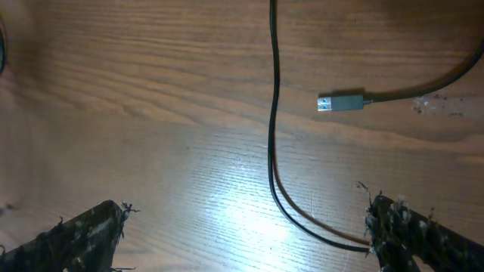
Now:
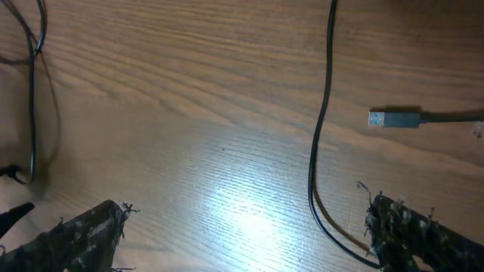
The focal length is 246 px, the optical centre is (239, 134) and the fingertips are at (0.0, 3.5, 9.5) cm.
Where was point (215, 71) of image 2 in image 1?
[171, 72]
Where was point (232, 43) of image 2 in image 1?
[184, 44]
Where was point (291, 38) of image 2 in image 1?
[238, 34]
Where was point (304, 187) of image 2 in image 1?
[267, 176]
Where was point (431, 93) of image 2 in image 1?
[372, 74]
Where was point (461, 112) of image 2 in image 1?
[401, 89]
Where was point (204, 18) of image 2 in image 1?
[156, 22]
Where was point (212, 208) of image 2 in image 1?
[184, 206]
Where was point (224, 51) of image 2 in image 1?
[178, 52]
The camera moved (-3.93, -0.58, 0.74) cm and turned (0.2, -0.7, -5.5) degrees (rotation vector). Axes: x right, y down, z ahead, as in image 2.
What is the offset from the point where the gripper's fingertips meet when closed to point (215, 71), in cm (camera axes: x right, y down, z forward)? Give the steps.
In image 1: (171, 72)
Lens distortion: small
Without the rotation = (171, 72) rotated by (-0.2, 0.7, 5.5) degrees = (180, 67)
Shift in x = 180 - 215 = -35 px
Pixels from centre = 180 - 239 = -59 px
Depth = (focal length * move right - pixels from centre * move ahead) / shift = (246 * (-3.93) - (-59) * 0.74) / (-35) = (-966.78 - (-43.66)) / (-35) = -923.12 / (-35) = 26.4 cm
Right of the camera = (x - centre x) * depth / focal length = (215 - 239) * 26.4 / 246 = -2.6 cm
Down from the camera = (y - centre y) * depth / focal length = (71 - 134) * 26.4 / 246 = -6.8 cm
Offset = (right, down, depth) - fingertips = (-2.6, -6.8, 26.4) - (0.0, 3.5, 9.5) = (-2.6, -10.3, 16.9) cm
Between the fingers? no
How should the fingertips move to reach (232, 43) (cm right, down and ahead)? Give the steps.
In image 1: (184, 44)
Lens distortion: small
Without the rotation = (184, 44) rotated by (-0.2, 0.7, 5.5) degrees = (196, 40)
Shift in x = 196 - 232 = -36 px
Pixels from centre = 196 - 239 = -43 px
Depth = (focal length * move right - pixels from centre * move ahead) / shift = (246 * (-3.93) - (-43) * 0.74) / (-36) = (-966.78 - (-31.82)) / (-36) = -934.96 / (-36) = 26.0 cm
Right of the camera = (x - centre x) * depth / focal length = (232 - 239) * 26.0 / 246 = -0.7 cm
Down from the camera = (y - centre y) * depth / focal length = (43 - 134) * 26.0 / 246 = -9.6 cm
Offset = (right, down, depth) - fingertips = (-0.7, -9.6, 26.0) - (0.0, 3.5, 9.5) = (-0.7, -13.1, 16.5) cm
Between the fingers? no
